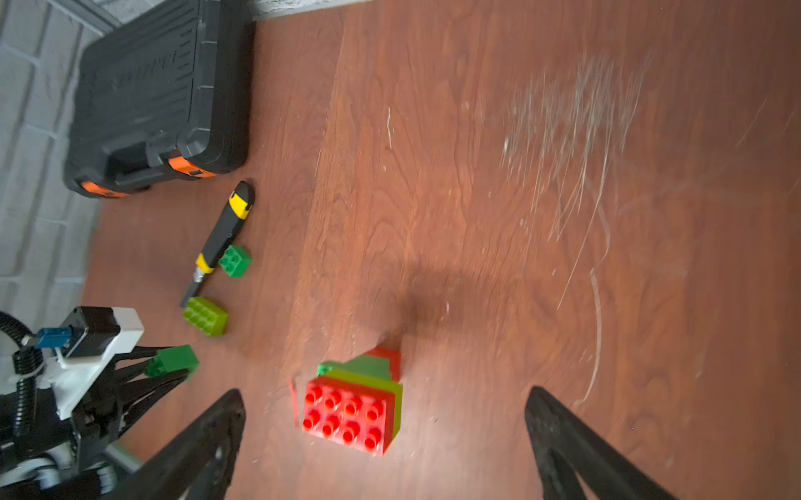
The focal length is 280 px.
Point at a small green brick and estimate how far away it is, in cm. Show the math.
Position in the image: (204, 315)
Edge pixels: (187, 304), (224, 328)
Size in pixels = √((224 − 187)² + (328 − 304)²) = 44 px
Physical size ≈ 6.7 cm
Distance from the camera = focal length × physical size / size in pixels = 280 × 6.7 / 44 = 42.6 cm
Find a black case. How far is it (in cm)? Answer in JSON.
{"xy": [162, 94], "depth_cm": 41.3}
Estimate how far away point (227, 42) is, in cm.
41.0
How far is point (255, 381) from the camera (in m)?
0.38
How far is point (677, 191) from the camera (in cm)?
25.2
